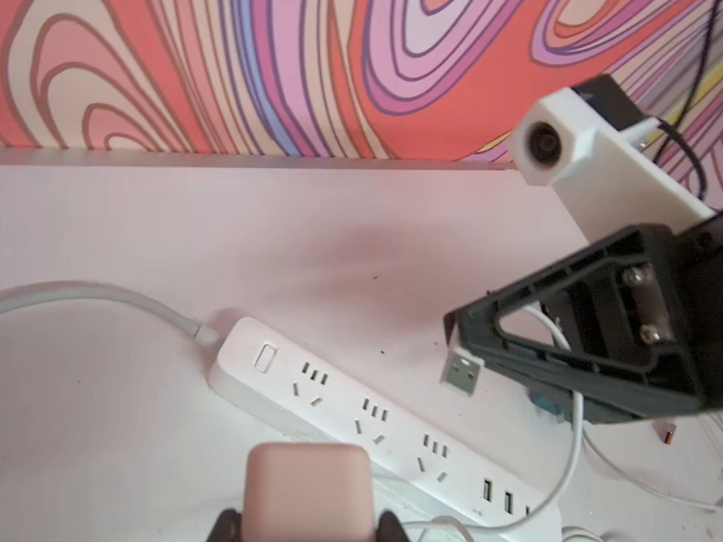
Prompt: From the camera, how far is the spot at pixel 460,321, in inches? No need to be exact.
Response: 7

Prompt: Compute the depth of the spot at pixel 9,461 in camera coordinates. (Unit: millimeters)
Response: 180

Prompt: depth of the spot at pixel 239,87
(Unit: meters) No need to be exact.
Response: 0.37

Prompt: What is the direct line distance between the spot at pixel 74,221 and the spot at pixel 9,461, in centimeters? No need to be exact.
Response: 15

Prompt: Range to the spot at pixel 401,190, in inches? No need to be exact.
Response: 19

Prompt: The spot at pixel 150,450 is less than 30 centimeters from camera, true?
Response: Yes.

